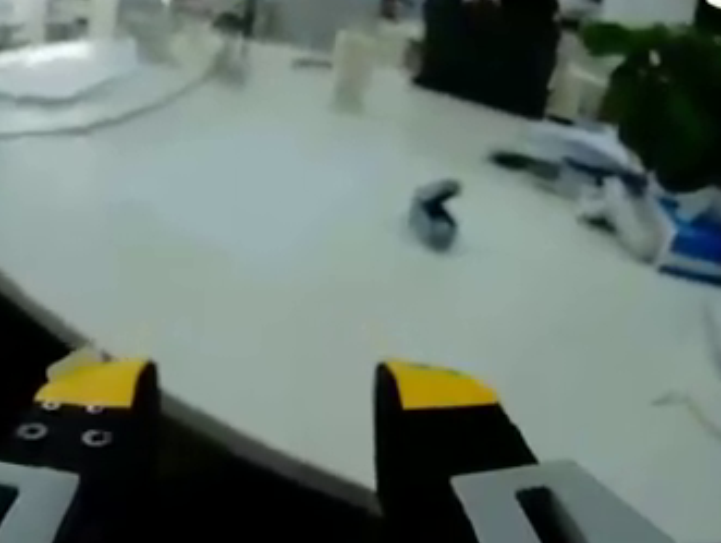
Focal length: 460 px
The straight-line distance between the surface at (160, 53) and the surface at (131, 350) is 32 inches.
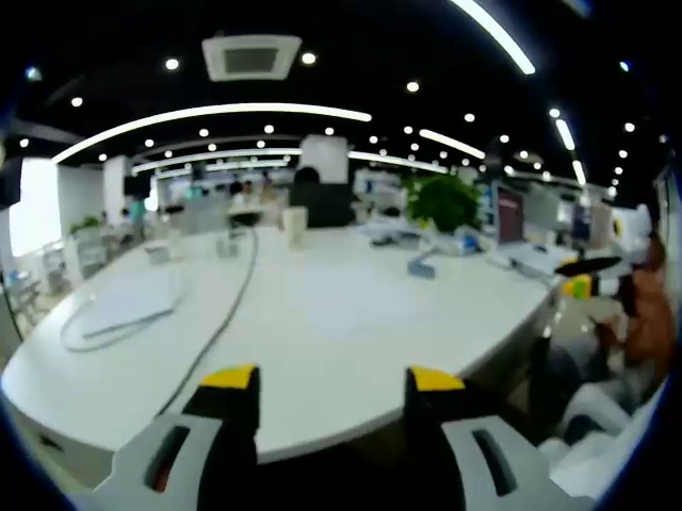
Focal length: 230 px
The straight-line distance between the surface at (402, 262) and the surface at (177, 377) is 22 inches.
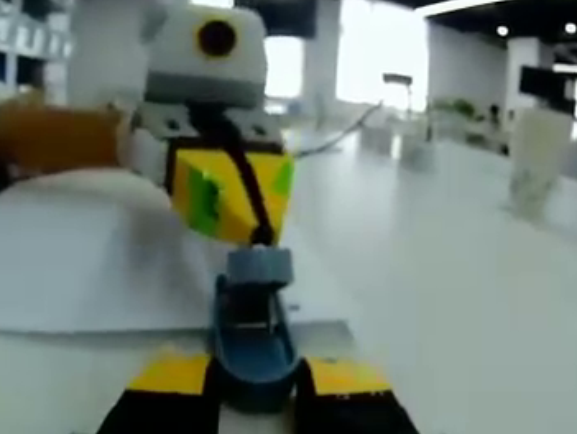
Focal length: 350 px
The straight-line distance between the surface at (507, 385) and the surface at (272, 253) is 5 inches.
